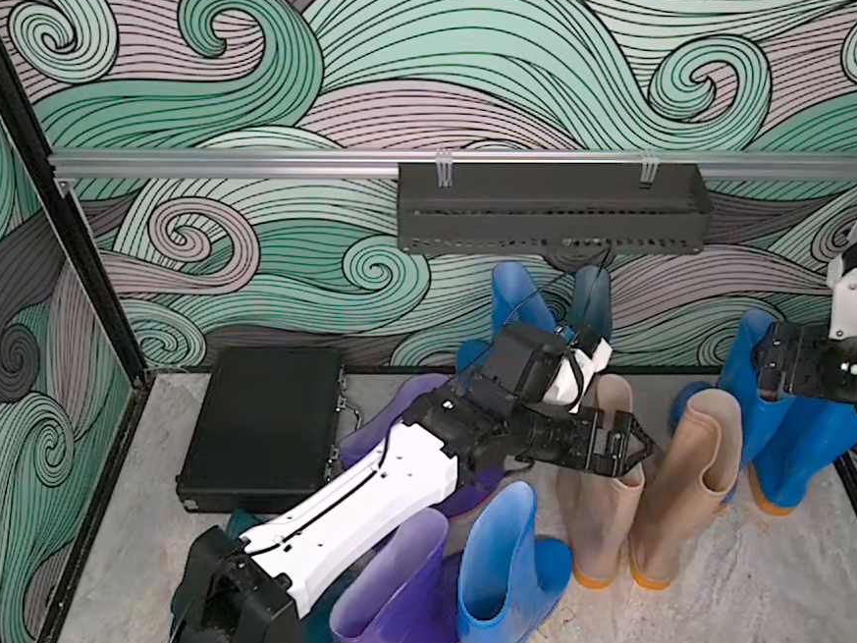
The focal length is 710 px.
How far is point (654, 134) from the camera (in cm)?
96.1
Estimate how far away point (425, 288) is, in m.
1.163
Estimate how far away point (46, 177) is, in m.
0.966
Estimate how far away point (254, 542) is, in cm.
51.2
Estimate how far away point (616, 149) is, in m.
0.976
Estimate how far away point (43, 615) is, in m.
0.993
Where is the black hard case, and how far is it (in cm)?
(270, 419), 109.8 cm
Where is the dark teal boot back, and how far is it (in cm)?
(591, 312), 103.6 cm
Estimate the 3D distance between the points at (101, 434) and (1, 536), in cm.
28.2
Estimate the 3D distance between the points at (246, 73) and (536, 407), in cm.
58.3
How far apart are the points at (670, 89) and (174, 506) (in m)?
0.881
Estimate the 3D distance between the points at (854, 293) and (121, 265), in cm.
100.8
